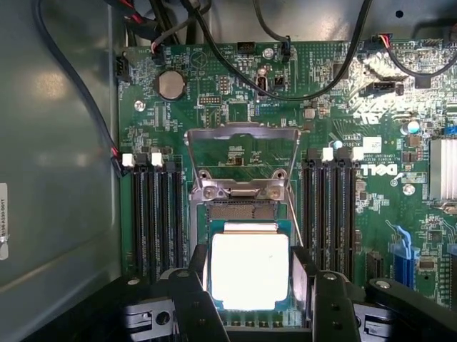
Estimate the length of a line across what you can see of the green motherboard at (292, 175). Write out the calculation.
Physical size ≈ 22.1 cm
Edges: (128, 175), (438, 175)
Size in pixels = 438 − 128 = 310 px
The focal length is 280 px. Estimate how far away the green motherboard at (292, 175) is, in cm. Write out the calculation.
Distance = focal length × physical size ÷ size in pixels = 280 × 22.1 ÷ 310 = 20.0 cm
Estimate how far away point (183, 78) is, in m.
0.202
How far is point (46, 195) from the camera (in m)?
0.134
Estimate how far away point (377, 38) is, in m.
0.186
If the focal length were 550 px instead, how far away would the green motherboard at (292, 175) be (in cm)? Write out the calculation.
Distance = focal length × physical size ÷ size in pixels = 550 × 22.1 ÷ 310 = 39.2 cm
